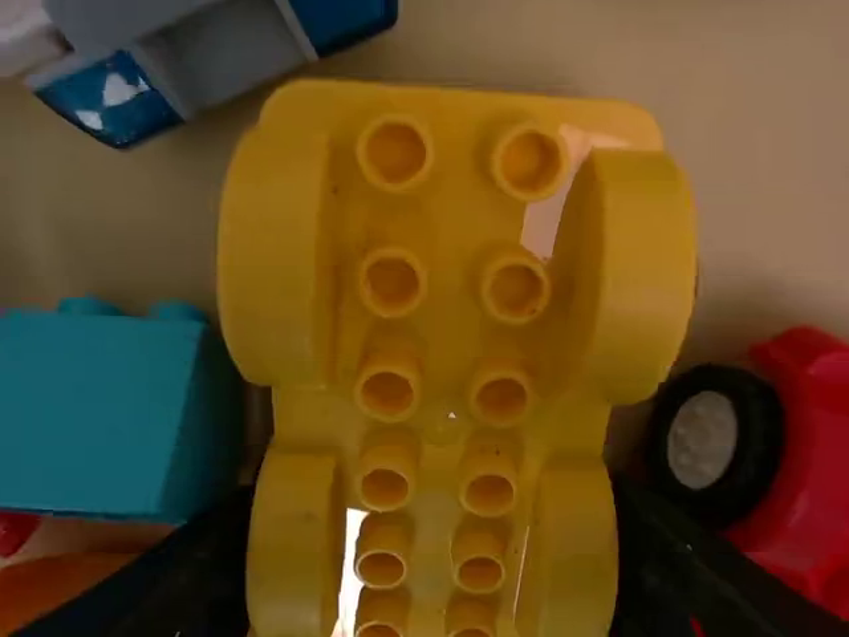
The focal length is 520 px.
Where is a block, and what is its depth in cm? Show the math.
Location: (98, 413)
Edges: (122, 313), (122, 519)
Apparent span = 519 - 313 = 206 px
Actual span ~ 3.1 cm
Depth = focal length * actual span / apparent span = 520 * 3.1 / 206 = 7.8 cm
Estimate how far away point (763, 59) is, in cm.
8.0
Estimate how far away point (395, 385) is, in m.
0.073
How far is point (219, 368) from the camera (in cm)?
8.9
